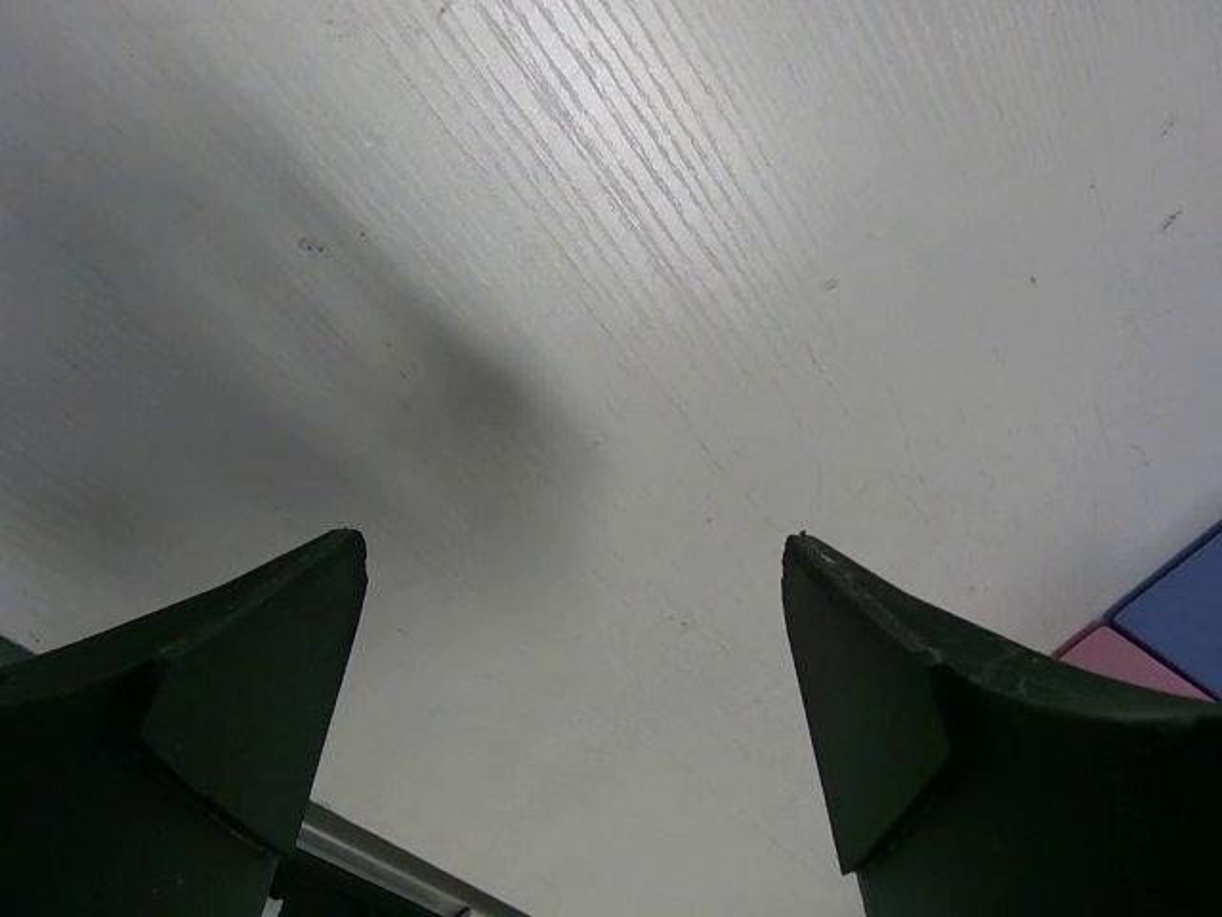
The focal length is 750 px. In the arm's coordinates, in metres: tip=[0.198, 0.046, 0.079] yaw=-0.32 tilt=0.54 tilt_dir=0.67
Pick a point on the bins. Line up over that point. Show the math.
Bins: pixel (1165, 631)
Going straight down, the gripper lands at: (501, 423)
Gap right in the image ≈ 0.269 m
Gap up in the image ≈ -0.117 m
Image right, in the arm's axes = (cos(yaw), sin(yaw)) = (cos(-0.32), sin(-0.32)) = (0.949, -0.315)
Image up, in the arm's axes = (-sin(yaw), cos(yaw)) = (0.315, 0.949)
Move = gap right * image right + gap up * image up = 0.269 * (0.949, -0.315) + (-0.117) * (0.315, 0.949) = (0.218, -0.196) m
New position = tip + move = (0.198, 0.046) + (0.218, -0.196) = (0.416, -0.150) m
Distance to move = sqrt(0.218^2 + (-0.196)^2) = 0.293 m
Lined up before moving (within 0.02 m)? 0.293 >= 0.02, so no
